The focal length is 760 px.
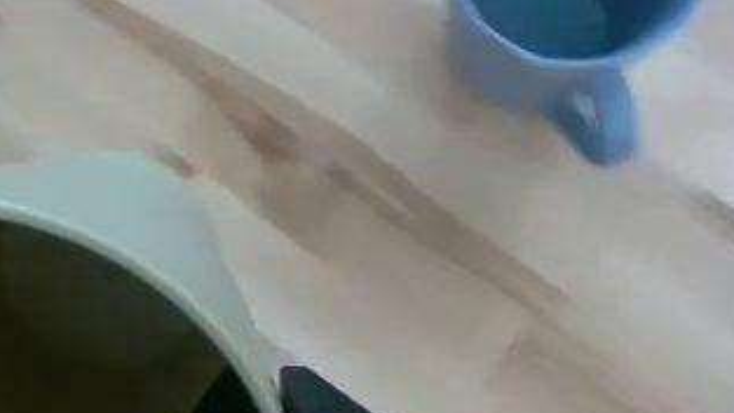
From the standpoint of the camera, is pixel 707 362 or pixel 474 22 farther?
pixel 707 362

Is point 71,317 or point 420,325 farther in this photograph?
point 420,325

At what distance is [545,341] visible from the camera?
0.371m

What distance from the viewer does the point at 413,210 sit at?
14.97 inches

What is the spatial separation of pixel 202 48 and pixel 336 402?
0.330 metres

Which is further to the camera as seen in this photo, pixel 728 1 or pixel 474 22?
pixel 728 1

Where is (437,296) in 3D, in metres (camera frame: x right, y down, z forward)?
(0.031, 0.043, 0.374)

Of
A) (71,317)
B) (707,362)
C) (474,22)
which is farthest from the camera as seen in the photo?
(707,362)

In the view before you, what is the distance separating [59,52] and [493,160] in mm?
231

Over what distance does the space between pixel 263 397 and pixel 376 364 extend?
0.298 metres

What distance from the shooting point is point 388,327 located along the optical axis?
1.222 feet

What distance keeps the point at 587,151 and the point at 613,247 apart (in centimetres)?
7.2

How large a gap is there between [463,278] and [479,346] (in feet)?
0.107

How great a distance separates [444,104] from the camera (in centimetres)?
38.7

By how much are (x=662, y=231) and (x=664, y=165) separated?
0.099 ft

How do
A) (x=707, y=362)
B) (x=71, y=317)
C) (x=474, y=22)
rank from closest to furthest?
(x=71, y=317) < (x=474, y=22) < (x=707, y=362)

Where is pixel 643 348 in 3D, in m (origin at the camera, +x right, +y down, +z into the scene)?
(0.122, 0.065, 0.370)

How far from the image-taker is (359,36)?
1.289ft

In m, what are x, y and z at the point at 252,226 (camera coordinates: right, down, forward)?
(-0.058, 0.010, 0.380)

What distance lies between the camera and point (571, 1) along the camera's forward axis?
38.7 cm

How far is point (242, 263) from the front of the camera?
0.378 meters

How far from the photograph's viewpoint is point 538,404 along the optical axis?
0.367 meters

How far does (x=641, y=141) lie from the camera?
383mm
